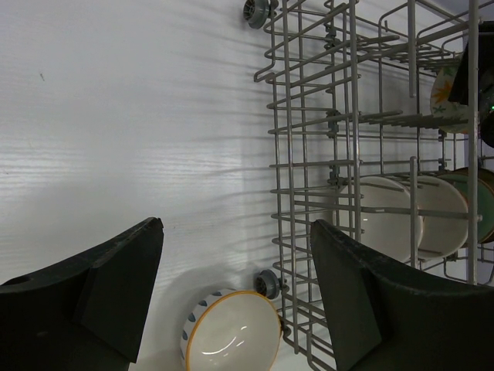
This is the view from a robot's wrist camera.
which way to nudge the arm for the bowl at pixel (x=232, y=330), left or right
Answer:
left
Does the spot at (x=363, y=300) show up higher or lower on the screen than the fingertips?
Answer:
lower
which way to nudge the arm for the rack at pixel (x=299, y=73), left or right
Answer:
right
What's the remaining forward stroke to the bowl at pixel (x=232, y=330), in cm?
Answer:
0.9
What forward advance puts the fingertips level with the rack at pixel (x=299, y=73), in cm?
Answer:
30.0
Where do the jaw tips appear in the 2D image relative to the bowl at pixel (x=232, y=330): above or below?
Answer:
above
